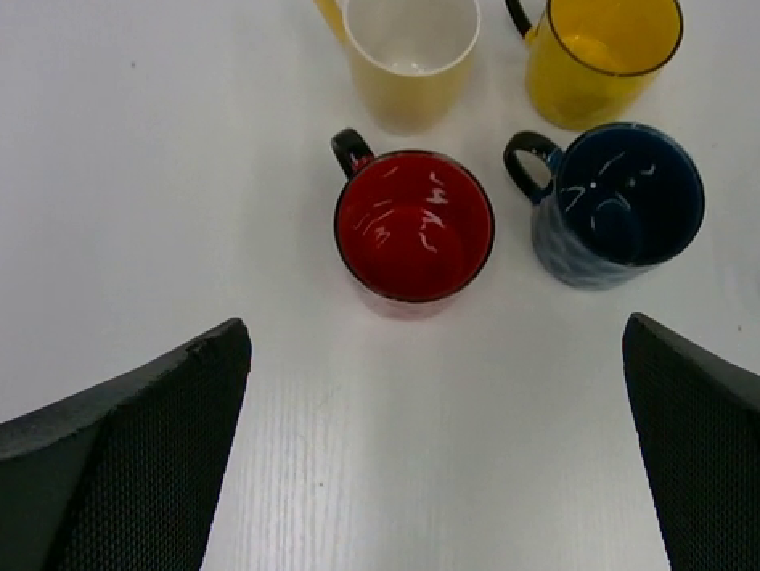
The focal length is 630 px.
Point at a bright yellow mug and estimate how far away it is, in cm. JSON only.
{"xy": [609, 29], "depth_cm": 44.6}
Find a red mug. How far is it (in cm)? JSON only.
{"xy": [413, 222], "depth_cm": 42.5}
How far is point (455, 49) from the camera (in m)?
0.403
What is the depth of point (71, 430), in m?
0.083
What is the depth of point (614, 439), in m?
0.406
